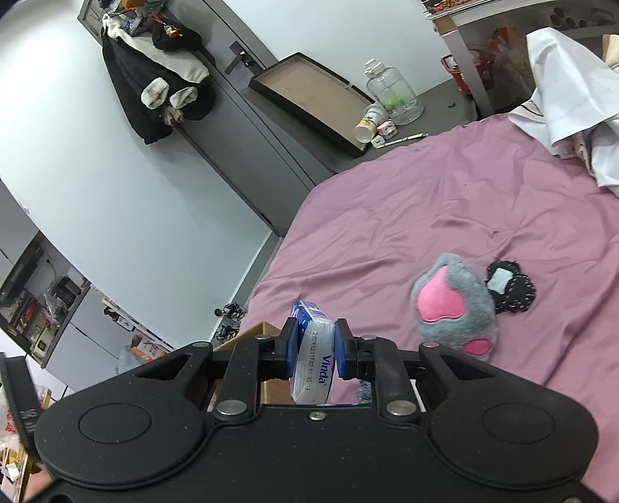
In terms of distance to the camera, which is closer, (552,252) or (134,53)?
(552,252)

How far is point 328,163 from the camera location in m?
0.82

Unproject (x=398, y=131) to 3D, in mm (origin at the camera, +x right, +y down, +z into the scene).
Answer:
(245, -370, 789)

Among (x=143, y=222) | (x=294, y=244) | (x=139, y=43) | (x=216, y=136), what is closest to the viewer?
(x=294, y=244)

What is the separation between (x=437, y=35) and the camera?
2.312ft

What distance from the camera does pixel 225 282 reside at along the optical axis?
1.55m

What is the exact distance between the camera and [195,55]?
100.4 cm

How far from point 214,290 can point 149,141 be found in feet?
2.86

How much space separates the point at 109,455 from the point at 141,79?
1.40 meters

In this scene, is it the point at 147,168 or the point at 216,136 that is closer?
the point at 147,168

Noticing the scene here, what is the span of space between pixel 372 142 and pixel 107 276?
1288mm

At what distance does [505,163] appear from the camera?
1.174ft

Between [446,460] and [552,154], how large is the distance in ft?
1.47

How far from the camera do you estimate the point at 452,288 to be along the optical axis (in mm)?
218

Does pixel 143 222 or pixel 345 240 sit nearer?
pixel 345 240

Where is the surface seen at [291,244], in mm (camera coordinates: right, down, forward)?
(-54, -23, 626)

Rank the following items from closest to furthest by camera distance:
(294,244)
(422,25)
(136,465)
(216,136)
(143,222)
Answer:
1. (136,465)
2. (294,244)
3. (422,25)
4. (143,222)
5. (216,136)

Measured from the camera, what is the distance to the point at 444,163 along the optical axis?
46.0 cm

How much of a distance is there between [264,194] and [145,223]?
0.69 meters

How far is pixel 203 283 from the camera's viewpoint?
1459 mm

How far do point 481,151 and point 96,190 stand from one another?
151.2cm

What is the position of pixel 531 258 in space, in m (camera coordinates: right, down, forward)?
(0.224, 0.003, 0.242)

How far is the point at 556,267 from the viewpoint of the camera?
0.688 feet
